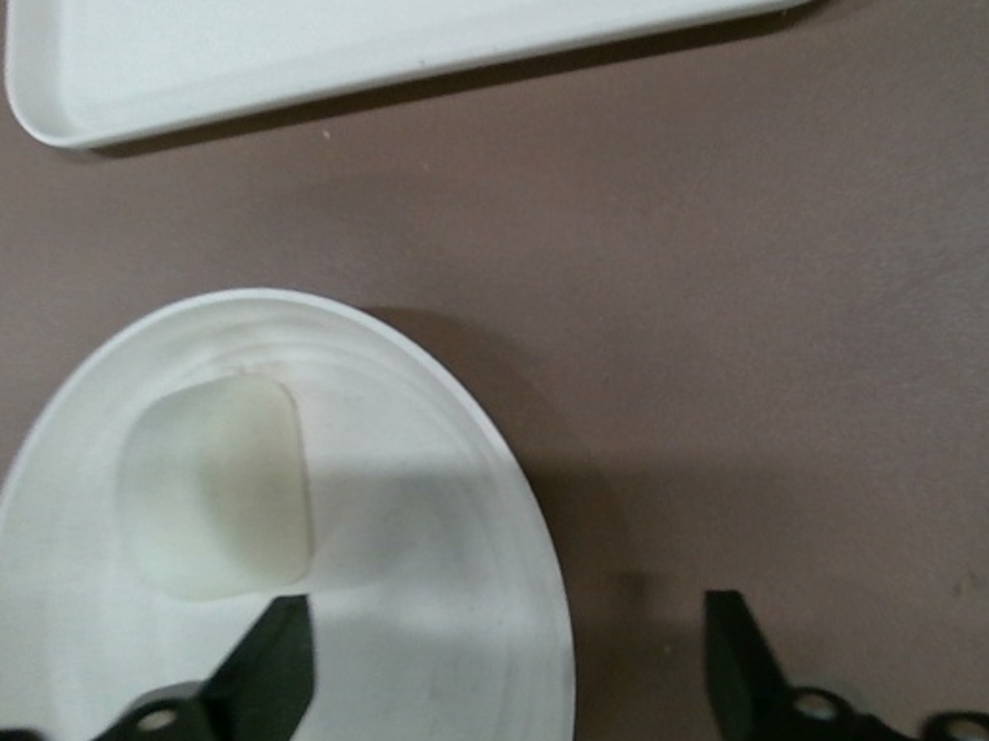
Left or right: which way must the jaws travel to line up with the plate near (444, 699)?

Left, that's it.

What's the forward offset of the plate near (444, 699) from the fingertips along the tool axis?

0.027m more.

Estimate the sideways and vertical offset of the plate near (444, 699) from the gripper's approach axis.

You'd move 0.019m to the left and 0.038m down.

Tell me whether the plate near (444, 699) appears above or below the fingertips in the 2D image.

In the 2D image, the plate near (444, 699) is below the fingertips.

